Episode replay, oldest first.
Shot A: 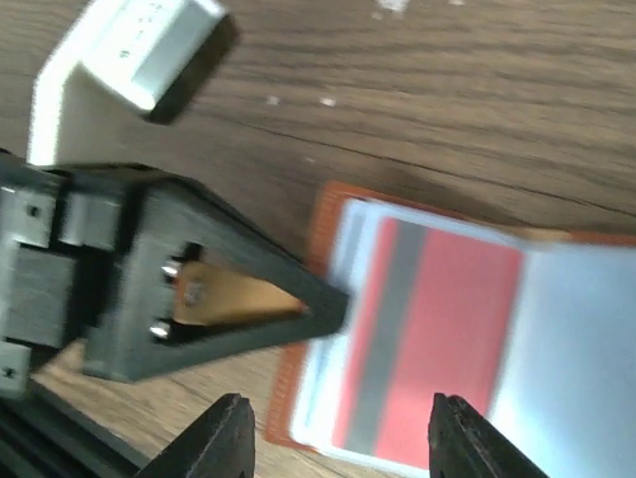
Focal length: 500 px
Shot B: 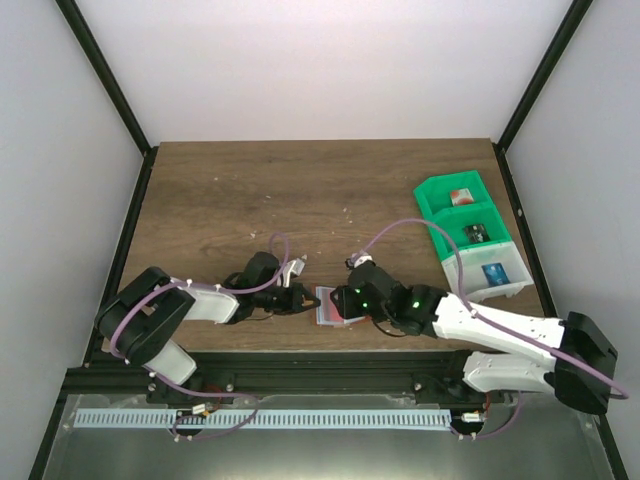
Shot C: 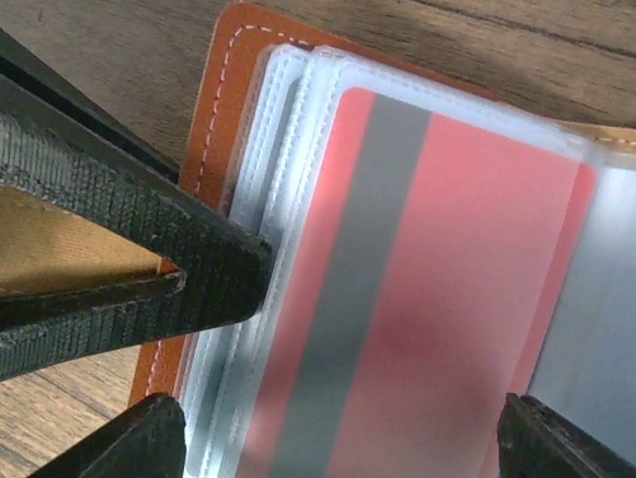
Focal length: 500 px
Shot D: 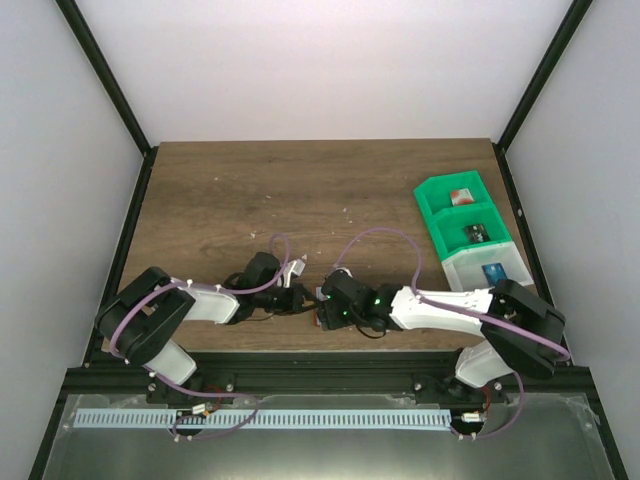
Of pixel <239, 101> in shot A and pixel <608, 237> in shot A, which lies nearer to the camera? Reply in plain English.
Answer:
Pixel <239, 101> in shot A and pixel <608, 237> in shot A differ in depth, and the closer of them is pixel <608, 237> in shot A.
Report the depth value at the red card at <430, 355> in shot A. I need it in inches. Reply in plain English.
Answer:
Relative to the camera, the red card at <430, 355> in shot A sits at a depth of 7.0 inches.
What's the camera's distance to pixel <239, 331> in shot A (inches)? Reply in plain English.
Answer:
The picture puts pixel <239, 331> in shot A at a depth of 6.9 inches.
